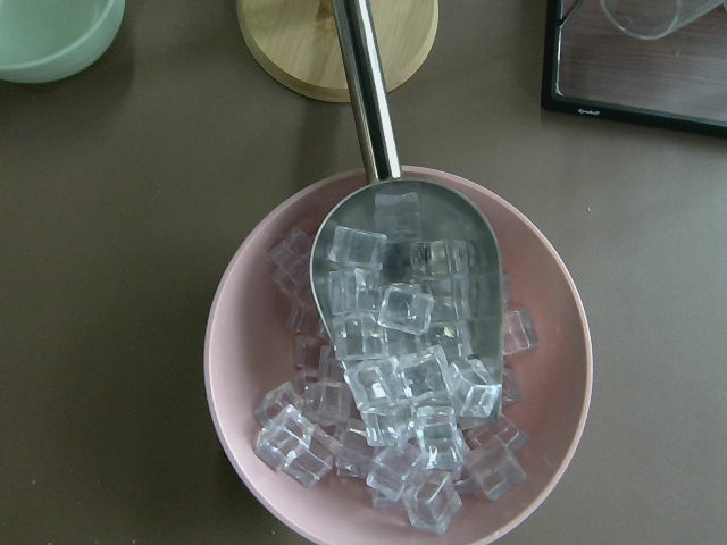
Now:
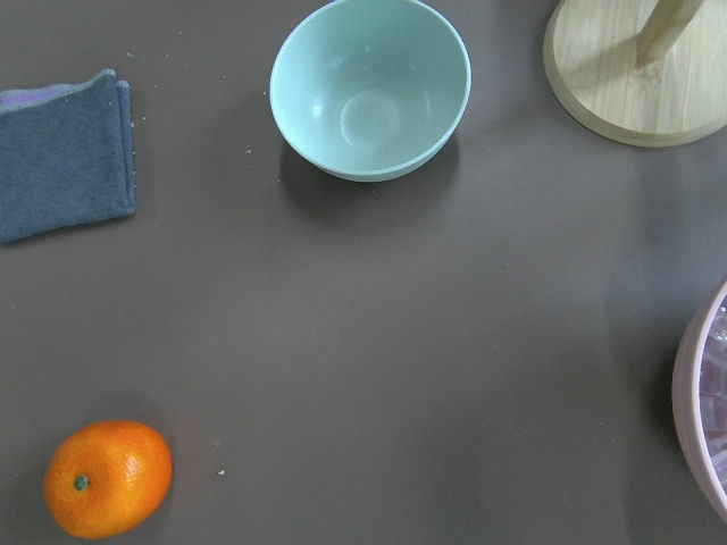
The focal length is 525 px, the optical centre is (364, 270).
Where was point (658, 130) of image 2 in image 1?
[322, 83]
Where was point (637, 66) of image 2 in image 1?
[318, 17]
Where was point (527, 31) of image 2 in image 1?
out of view
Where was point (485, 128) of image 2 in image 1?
[166, 52]
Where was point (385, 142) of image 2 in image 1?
[55, 47]
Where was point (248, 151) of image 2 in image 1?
out of view
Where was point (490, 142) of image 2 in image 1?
[167, 67]
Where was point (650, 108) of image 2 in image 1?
[319, 60]
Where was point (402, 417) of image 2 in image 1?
[19, 328]
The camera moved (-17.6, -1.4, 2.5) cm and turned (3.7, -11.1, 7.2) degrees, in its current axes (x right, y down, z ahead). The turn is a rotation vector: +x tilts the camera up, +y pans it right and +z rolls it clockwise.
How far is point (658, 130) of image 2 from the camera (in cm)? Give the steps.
In image 1: (322, 83)
Lens distortion: small
Without the rotation = (322, 83) rotated by (-3.7, 11.1, -7.2) degrees = (403, 121)
Shift in x = 403 - 658 = -255 px
Pixels from centre = 403 - 364 = 39 px
Depth = (focal length * move right - pixels from centre * move ahead) / shift = (525 * (-17.6) - 39 * 2.5) / (-255) = (-9240 - 97.5) / (-255) = -9337.5 / (-255) = 36.6 cm
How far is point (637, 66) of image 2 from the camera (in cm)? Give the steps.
In image 1: (318, 17)
Lens distortion: small
Without the rotation = (318, 17) rotated by (-3.7, 11.1, -7.2) degrees = (391, 60)
Shift in x = 391 - 637 = -246 px
Pixels from centre = 391 - 364 = 27 px
Depth = (focal length * move right - pixels from centre * move ahead) / shift = (525 * (-17.6) - 27 * 2.5) / (-246) = (-9240 - 67.5) / (-246) = -9307.5 / (-246) = 37.8 cm
